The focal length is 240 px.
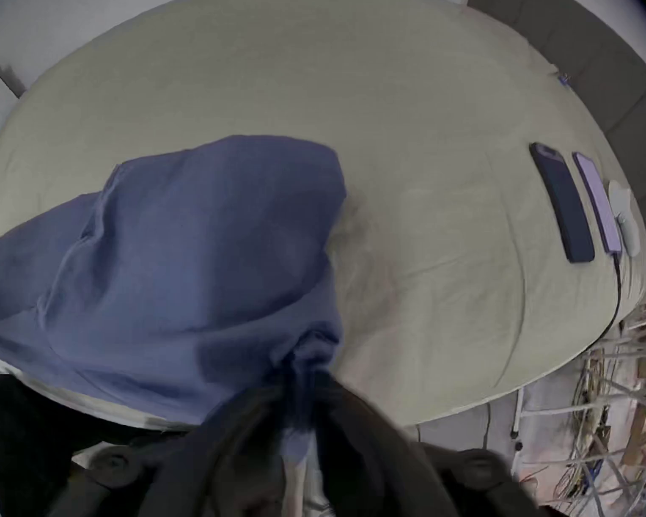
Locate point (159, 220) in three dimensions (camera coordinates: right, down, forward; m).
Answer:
(-0.087, -0.021, 0.108)

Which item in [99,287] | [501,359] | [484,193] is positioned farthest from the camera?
[484,193]

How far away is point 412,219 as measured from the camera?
0.515ft

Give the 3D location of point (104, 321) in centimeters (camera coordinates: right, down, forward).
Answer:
(-12.9, 3.7, 10.0)

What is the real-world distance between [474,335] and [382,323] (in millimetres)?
70

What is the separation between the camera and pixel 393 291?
143 mm

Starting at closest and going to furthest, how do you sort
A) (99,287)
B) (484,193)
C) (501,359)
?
(99,287) < (501,359) < (484,193)

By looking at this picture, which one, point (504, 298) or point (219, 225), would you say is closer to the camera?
point (219, 225)

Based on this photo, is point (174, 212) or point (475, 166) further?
point (475, 166)

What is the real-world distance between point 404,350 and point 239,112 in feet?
0.72

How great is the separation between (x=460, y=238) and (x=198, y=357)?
0.18 metres

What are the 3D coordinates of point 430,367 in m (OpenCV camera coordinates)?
(0.069, 0.068, 0.133)

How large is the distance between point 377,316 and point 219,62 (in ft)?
0.99

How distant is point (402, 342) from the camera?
0.14 metres

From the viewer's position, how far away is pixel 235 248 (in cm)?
10.9

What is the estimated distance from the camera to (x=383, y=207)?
158mm

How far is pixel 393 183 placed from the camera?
164mm

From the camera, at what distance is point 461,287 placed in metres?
0.15

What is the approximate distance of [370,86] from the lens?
19.4cm

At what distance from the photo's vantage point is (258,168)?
116 millimetres

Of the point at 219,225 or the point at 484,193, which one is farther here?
the point at 484,193

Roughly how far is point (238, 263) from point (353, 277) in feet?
0.23

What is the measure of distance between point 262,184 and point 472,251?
0.484ft
